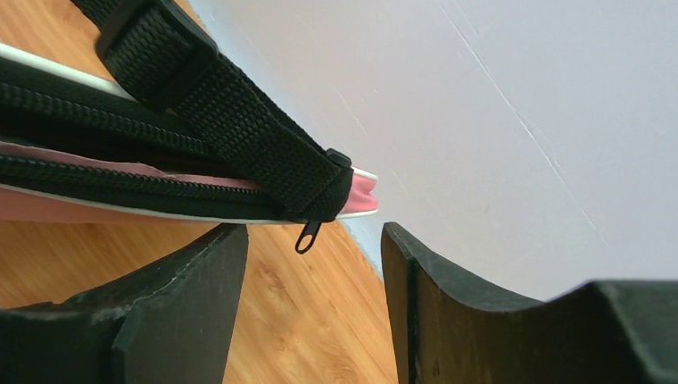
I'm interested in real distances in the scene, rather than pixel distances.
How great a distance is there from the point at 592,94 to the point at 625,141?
5.4 centimetres

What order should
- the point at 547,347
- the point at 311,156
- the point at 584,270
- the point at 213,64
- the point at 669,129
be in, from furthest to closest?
the point at 584,270 → the point at 669,129 → the point at 311,156 → the point at 213,64 → the point at 547,347

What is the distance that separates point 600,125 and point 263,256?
34.5cm

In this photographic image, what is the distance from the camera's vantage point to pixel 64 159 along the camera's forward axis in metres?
0.089

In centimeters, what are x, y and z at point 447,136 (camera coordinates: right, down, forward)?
(12.0, -6.2, 42.7)

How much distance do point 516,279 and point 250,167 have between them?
420 millimetres

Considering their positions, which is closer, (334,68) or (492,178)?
(492,178)

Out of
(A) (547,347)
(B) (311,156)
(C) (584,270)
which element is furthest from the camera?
(C) (584,270)

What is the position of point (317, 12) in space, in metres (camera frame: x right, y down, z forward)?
(-0.026, -0.208, 0.438)

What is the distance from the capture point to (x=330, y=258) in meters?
0.444

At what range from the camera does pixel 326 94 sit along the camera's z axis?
467mm

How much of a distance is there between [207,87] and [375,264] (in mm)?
423

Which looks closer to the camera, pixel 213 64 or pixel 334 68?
pixel 213 64

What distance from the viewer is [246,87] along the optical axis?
10.2 centimetres

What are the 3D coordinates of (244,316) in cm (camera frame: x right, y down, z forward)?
(-8.0, 10.5, 32.4)

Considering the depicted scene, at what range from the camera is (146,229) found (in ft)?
0.972

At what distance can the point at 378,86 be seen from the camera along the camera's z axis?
43.9 centimetres

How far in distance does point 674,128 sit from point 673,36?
79mm

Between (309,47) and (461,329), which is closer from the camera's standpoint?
(461,329)

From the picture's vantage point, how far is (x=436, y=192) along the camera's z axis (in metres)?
0.453

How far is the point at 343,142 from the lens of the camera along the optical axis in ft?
1.574

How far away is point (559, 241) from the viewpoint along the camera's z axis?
41.6 cm

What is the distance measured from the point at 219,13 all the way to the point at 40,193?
1.552 ft
